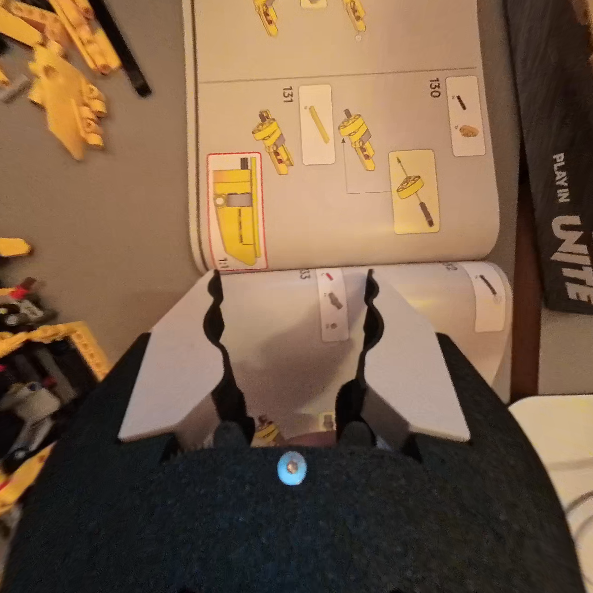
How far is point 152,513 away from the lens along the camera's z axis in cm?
4.4

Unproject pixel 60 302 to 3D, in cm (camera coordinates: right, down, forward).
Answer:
(-16.8, 0.4, 17.8)

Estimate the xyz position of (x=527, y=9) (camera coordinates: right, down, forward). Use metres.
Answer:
(0.140, -0.174, 0.151)

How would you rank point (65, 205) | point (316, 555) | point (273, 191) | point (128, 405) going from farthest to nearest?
point (65, 205) → point (273, 191) → point (128, 405) → point (316, 555)

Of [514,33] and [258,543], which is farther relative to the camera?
[514,33]

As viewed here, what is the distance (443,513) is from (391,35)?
0.244 metres

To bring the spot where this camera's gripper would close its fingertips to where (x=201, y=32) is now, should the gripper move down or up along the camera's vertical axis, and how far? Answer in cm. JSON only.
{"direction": "up", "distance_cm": 15.8}

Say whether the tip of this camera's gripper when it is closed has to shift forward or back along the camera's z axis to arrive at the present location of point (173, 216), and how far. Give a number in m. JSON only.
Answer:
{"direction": "forward", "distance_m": 0.023}

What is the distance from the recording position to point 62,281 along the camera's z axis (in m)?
0.177

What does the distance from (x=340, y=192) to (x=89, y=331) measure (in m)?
0.199

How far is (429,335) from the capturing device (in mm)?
87

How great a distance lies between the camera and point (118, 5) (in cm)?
16.4

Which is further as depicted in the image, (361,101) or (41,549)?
(361,101)

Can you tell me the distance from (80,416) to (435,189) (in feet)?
0.625

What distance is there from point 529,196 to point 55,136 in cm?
33.1

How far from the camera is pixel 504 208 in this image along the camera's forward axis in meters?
0.176

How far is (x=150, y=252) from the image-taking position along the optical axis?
0.579 feet

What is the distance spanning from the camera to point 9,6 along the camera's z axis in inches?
6.35

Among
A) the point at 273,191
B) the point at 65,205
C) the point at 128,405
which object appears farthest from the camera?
the point at 65,205

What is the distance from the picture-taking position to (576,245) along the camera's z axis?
0.151 meters

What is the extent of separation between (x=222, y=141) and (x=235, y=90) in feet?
0.129

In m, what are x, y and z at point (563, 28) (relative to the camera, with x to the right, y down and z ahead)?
(0.146, -0.147, 0.137)

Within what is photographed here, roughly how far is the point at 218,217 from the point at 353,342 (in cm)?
11.1

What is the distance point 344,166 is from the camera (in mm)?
152

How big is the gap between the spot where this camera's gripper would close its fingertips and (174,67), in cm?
16.2

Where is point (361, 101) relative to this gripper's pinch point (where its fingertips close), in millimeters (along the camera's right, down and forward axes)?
(42, -109, 6)

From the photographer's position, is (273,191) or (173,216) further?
(173,216)
